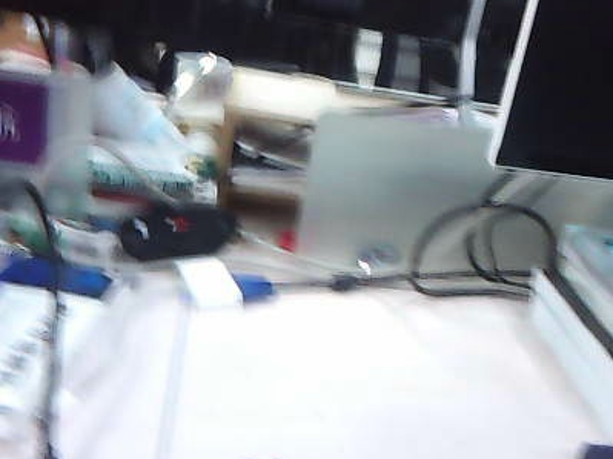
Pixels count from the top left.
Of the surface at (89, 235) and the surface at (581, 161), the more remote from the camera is the surface at (89, 235).
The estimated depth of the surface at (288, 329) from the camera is 583 millimetres.
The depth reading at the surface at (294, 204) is 734 millimetres.
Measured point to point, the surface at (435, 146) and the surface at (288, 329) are 225 millimetres apart.
